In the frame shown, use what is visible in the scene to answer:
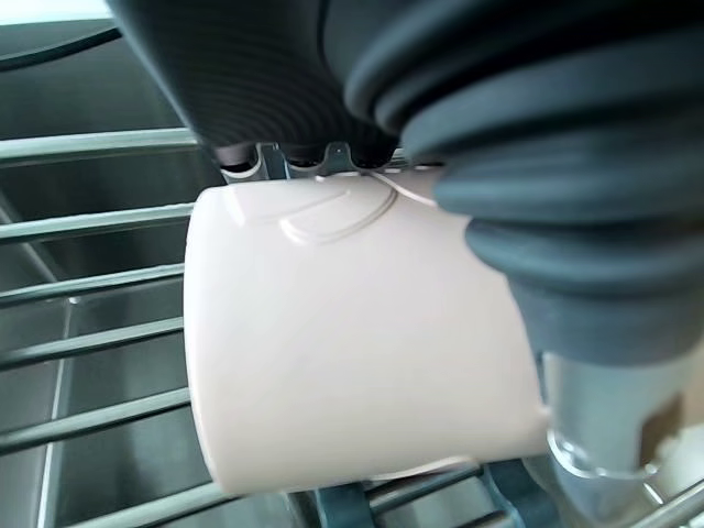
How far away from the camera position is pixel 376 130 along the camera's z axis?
0.284 ft

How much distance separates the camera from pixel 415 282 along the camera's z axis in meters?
0.083

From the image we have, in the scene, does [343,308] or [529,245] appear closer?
[529,245]

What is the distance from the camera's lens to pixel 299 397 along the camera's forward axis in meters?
0.080

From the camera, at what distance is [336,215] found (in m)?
0.087

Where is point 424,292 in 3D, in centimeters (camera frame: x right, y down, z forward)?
(1.5, 0.2, 8.3)

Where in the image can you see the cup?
(352, 352)

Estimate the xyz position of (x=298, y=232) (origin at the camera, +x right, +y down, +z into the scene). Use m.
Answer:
(-0.015, -0.013, 0.084)

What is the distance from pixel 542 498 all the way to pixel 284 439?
72 millimetres

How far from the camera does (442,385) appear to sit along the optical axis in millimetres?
82

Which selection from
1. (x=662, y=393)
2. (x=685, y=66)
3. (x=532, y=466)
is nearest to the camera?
(x=685, y=66)

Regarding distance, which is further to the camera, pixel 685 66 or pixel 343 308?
pixel 343 308

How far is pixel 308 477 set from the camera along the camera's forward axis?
0.090m

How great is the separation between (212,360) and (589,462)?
86mm

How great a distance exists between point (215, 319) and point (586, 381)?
3.14 inches

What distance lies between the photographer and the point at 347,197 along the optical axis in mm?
91

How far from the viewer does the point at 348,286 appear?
8.3 cm

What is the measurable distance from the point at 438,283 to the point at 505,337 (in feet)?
0.067
